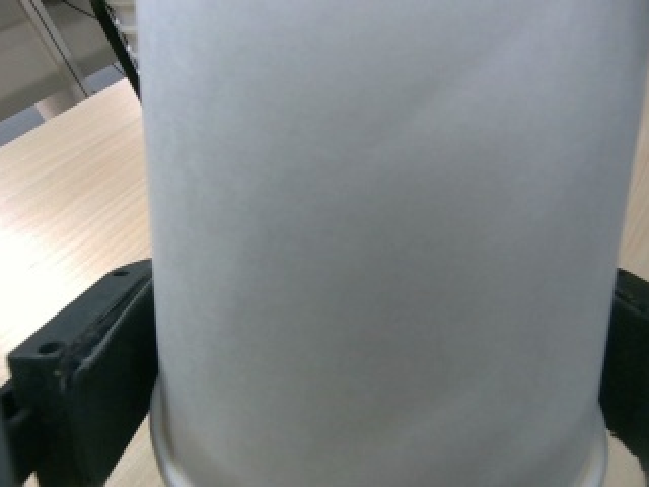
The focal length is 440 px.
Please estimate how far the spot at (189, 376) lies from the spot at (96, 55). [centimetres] ~190.0 centimetres
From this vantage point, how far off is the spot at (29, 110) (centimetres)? ~160.5 centimetres
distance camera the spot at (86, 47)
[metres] ~1.587 metres
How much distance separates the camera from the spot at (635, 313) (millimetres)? ~67 millimetres
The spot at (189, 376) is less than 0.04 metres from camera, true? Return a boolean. false
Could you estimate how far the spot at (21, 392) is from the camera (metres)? ~0.061 metres
